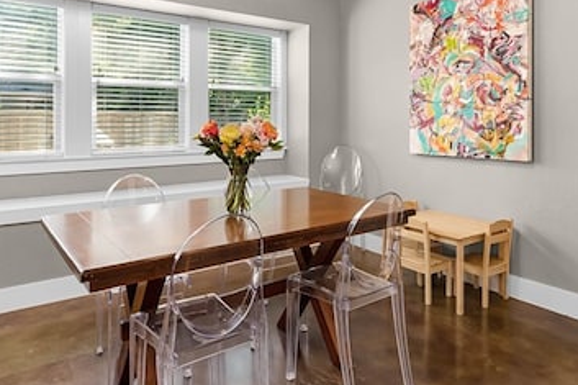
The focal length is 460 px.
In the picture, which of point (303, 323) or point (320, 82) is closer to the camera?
point (303, 323)

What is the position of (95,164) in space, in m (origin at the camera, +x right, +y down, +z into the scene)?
(-1.53, -0.24, 3.71)

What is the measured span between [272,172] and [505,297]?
243cm

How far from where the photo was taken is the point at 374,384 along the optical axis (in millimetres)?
2365

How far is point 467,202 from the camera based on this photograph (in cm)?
364

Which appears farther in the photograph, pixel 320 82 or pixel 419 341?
pixel 320 82

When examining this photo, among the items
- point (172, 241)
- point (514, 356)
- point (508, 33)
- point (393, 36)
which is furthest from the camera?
point (393, 36)

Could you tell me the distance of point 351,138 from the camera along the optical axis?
4.63 meters

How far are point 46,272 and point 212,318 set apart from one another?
1.98 m

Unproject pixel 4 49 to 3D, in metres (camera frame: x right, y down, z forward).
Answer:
(-2.04, -1.04, 3.26)

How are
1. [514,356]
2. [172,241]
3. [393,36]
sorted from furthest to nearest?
[393,36], [514,356], [172,241]

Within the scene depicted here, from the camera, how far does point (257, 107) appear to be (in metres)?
4.66

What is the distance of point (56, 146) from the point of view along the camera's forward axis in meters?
3.59

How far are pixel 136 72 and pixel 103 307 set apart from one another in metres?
2.07

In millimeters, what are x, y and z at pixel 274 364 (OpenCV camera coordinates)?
(-72, 882, 2544)

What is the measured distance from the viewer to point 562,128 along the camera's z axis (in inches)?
117

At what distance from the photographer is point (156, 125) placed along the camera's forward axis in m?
4.06

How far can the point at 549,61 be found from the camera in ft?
9.77

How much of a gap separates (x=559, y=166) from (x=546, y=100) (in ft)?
1.47

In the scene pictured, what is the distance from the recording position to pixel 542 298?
10.6 feet

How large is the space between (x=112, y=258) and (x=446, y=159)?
9.37 ft

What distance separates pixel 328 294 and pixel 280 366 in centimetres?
59

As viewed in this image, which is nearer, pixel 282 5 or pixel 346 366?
pixel 346 366
